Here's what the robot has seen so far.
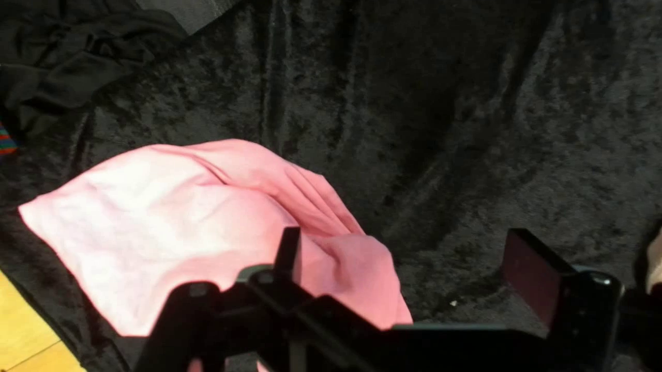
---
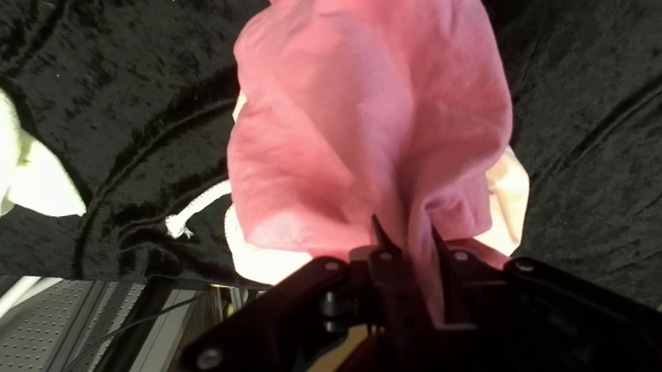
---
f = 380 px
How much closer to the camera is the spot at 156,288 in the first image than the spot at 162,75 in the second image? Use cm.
11.2 cm
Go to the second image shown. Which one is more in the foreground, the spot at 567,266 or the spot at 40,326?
the spot at 567,266
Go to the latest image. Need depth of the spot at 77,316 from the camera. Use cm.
about 104.9 cm
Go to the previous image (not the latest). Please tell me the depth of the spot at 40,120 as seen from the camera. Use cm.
about 110.2 cm
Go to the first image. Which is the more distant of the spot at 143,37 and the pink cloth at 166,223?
the spot at 143,37
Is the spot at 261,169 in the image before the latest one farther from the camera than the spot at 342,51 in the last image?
yes
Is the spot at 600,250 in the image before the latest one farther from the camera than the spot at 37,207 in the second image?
no
